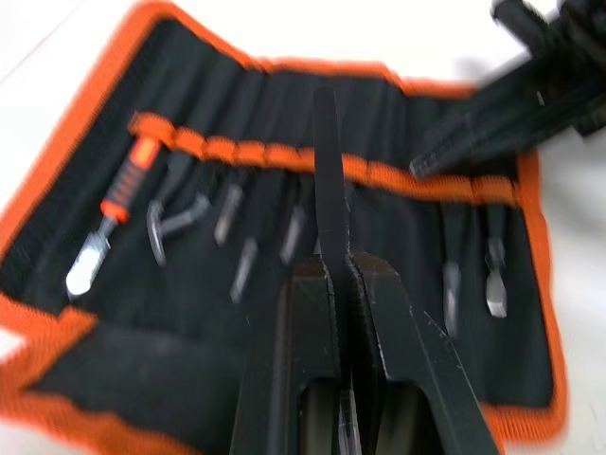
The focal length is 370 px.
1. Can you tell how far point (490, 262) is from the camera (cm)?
Around 14.6 cm.
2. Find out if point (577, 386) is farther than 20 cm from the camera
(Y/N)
N
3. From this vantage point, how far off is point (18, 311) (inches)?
5.1 in, roughly.
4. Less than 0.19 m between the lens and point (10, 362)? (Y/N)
Y
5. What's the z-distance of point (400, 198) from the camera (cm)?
That's 15.8 cm.
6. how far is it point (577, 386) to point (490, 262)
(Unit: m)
~0.049 m
